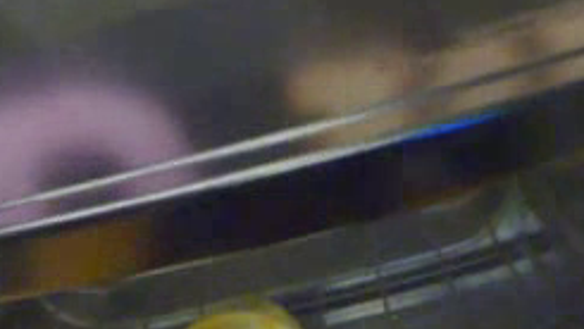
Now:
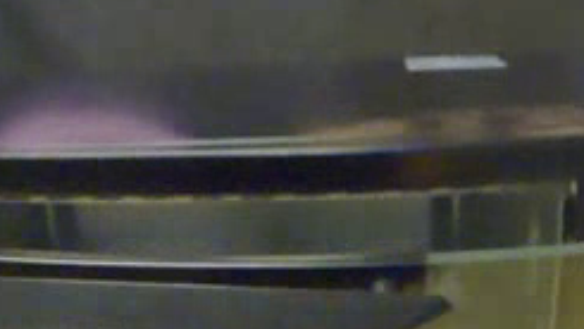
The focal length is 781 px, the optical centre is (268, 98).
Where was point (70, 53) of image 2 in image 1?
[5, 26]
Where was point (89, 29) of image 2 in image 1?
out of view
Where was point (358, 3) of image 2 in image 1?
out of view
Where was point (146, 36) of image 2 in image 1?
out of view
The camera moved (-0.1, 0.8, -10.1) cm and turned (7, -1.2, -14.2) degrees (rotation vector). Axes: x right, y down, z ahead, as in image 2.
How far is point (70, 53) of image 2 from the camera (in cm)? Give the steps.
Match in image 1: (5, 26)
Lens distortion: too large to triangulate
Estimated depth ≈ 76.2 cm
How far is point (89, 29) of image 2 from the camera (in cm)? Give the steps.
Match in image 1: out of view, so can't triangulate
Estimated depth ≈ 75.1 cm
